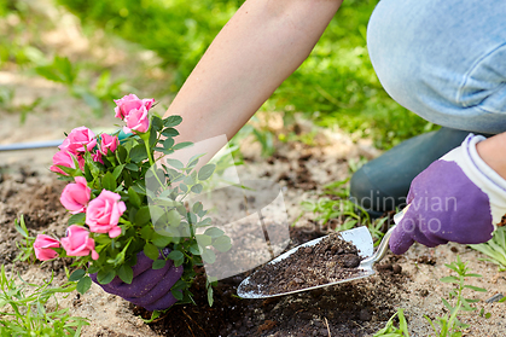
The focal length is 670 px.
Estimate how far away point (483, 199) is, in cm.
68.8
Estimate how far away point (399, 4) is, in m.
0.769
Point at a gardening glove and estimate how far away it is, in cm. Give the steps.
Pixel: (455, 201)
Edge pixels: (390, 240), (499, 175)
Span in pixels = √((499 - 390)² + (240 - 175)²) = 127 px
Real span ≈ 13.2 cm
Distance from the camera = focal length × real span / span in pixels = 670 × 13.2 / 127 = 69.6 cm
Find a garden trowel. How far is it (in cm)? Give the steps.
Pixel: (347, 236)
Edge pixels: (238, 294), (403, 215)
Span in pixels = √((403 - 238)² + (294 - 215)²) = 183 px
Real span ≈ 22.7 cm
Distance from the camera = focal length × real span / span in pixels = 670 × 22.7 / 183 = 83.1 cm
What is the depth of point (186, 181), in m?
0.733
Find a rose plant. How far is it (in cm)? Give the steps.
Pixel: (134, 210)
Edge pixels: (115, 102), (156, 309)
Span in pixels = √((156 - 115)² + (309 - 102)²) = 211 px
Real span ≈ 22.5 cm
Distance from the camera = focal length × real span / span in pixels = 670 × 22.5 / 211 = 71.4 cm
